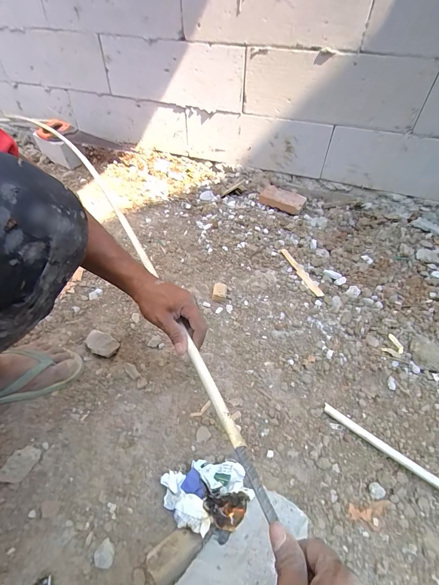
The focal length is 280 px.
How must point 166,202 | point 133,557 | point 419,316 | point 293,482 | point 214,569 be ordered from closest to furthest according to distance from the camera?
1. point 214,569
2. point 133,557
3. point 293,482
4. point 419,316
5. point 166,202

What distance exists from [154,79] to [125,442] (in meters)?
1.429

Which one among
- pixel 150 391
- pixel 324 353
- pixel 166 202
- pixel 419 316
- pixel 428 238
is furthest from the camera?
pixel 166 202

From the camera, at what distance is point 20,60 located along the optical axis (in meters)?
1.452

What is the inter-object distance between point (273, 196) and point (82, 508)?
1.026m

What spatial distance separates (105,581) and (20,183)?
0.514 metres

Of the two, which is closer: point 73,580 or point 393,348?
point 73,580

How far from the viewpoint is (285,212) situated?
3.451ft

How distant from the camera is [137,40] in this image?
120.8 cm

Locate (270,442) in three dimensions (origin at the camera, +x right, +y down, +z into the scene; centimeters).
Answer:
(9.5, 27.8, 52.6)

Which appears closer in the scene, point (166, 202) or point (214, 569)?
point (214, 569)

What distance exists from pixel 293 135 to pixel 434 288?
0.756 metres

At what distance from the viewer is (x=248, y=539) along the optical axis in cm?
39.4

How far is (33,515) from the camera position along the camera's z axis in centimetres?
43.1

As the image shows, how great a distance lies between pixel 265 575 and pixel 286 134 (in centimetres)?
126.9

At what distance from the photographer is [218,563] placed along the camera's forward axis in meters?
0.379

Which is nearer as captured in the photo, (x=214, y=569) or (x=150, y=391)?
(x=214, y=569)

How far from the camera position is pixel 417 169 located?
1021 millimetres

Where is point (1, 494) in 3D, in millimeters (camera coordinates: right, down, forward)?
(-343, 318, 447)

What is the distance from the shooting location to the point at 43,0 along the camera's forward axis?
1242 millimetres

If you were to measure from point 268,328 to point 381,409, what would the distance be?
282 mm

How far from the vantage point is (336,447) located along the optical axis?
1.729 ft

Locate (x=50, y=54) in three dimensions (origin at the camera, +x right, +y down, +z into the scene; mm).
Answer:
(-808, -1141, 1363)
